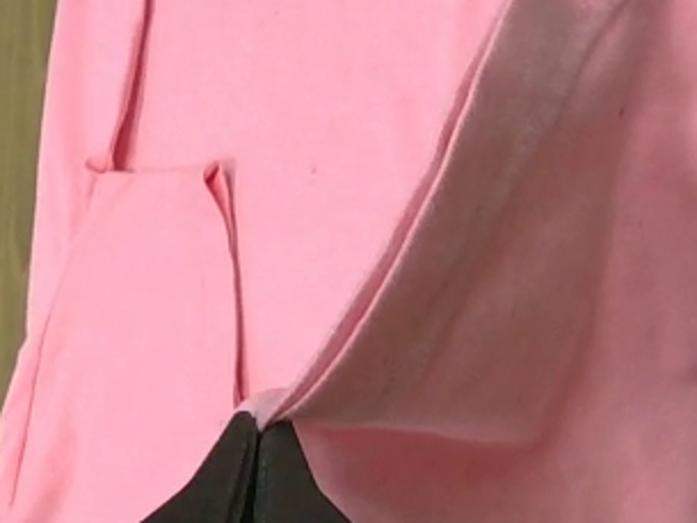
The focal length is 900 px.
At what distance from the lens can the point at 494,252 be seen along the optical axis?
176mm

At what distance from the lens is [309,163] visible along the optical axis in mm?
337

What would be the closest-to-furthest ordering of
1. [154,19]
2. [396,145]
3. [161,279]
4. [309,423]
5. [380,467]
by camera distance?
[309,423], [380,467], [396,145], [161,279], [154,19]

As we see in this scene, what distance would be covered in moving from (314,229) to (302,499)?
23.2cm

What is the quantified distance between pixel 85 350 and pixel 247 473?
0.311 metres

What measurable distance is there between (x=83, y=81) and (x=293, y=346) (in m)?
0.196

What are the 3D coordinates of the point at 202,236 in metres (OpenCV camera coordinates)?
(-0.060, -0.010, 0.364)

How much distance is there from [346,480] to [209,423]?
0.195 m

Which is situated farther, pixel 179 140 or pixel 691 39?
pixel 179 140

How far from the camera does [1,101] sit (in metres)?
0.506

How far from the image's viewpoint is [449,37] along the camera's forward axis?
0.998 ft

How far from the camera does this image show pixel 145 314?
379 mm

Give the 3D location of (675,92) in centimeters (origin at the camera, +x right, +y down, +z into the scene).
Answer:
(7.4, -3.8, 20.9)

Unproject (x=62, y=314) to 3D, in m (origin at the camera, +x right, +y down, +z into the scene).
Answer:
(-0.136, 0.025, 0.416)

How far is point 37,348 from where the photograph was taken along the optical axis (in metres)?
0.423

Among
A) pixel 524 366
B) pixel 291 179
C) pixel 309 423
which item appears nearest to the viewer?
pixel 309 423

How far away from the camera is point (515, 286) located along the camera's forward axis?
182mm

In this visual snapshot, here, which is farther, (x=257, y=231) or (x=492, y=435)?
(x=257, y=231)

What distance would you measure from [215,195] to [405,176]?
0.093m

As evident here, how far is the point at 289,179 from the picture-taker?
34.1 centimetres

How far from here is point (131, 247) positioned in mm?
390

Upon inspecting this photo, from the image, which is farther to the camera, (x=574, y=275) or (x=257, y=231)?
(x=257, y=231)

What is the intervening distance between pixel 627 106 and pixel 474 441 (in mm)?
82
